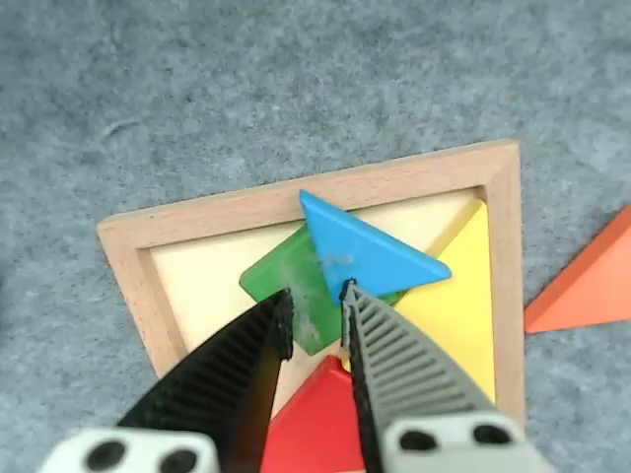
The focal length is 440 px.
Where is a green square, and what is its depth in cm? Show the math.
Pixel: (290, 266)
Opposite edges: (270, 252), (337, 338)
Apparent span = √((337 - 270)² + (338 - 252)²) = 109 px
Real span ≈ 3.5 cm
Depth = focal length · real span / apparent span = 440 · 3.5 / 109 = 14.1 cm
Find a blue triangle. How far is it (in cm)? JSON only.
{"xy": [356, 250], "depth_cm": 12.0}
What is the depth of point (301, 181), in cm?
12.7
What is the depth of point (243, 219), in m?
0.128
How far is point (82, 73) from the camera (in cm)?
12.2
